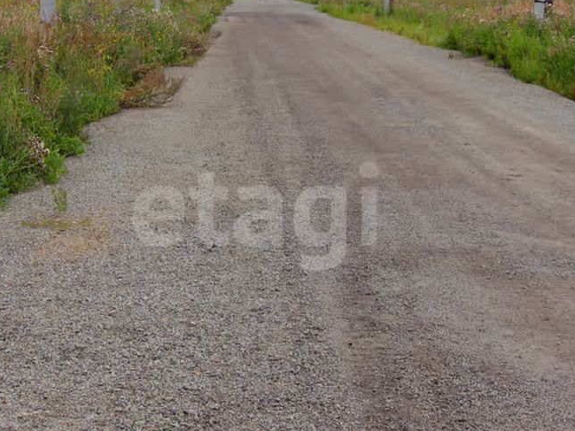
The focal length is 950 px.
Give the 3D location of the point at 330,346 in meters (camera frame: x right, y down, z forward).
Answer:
(0.23, 0.69, 5.04)

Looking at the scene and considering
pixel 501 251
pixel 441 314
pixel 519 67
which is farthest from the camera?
pixel 519 67

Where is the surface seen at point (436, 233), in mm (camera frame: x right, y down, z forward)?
(1114, 133, 7183)

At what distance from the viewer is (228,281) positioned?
603cm

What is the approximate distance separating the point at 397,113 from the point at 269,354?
8443 mm

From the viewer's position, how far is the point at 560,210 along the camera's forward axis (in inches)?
309

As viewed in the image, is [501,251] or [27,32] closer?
[501,251]

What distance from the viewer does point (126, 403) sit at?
4.35 meters

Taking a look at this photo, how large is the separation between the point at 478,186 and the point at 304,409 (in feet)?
15.7

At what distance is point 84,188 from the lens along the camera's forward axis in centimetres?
847

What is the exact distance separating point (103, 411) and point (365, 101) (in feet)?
34.2

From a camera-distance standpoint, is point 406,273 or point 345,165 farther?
point 345,165

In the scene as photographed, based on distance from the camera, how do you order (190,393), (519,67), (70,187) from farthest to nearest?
(519,67)
(70,187)
(190,393)

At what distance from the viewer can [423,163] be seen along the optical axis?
9641 mm

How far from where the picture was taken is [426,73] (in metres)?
18.0

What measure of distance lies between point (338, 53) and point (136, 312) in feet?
58.4

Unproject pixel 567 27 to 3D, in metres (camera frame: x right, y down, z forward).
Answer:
(5.45, -3.66, 18.76)

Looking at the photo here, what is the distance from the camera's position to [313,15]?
4732 centimetres

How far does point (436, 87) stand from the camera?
15.9 m

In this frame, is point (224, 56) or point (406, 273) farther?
point (224, 56)

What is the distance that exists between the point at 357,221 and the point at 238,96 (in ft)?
25.2

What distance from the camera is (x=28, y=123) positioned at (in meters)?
9.87

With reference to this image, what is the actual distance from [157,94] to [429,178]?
6.09 metres
